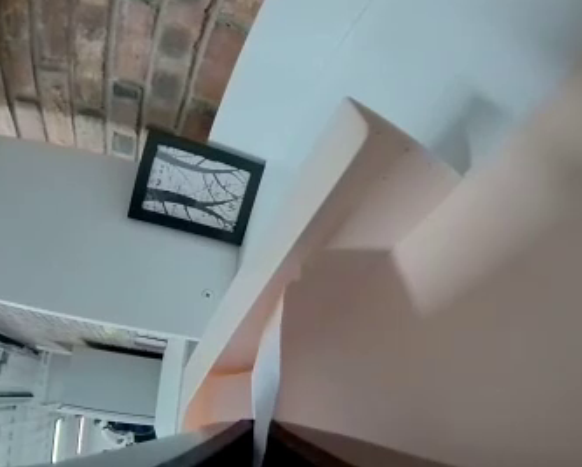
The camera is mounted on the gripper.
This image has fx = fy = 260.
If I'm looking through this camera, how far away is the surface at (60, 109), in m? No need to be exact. around 0.33 m
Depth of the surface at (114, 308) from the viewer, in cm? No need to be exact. around 24 cm
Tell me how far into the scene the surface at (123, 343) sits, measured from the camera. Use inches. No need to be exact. around 63 in
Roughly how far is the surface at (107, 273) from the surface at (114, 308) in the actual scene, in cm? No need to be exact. around 4 cm
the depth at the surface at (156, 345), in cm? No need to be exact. around 160 cm
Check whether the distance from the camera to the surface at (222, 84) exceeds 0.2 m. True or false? true
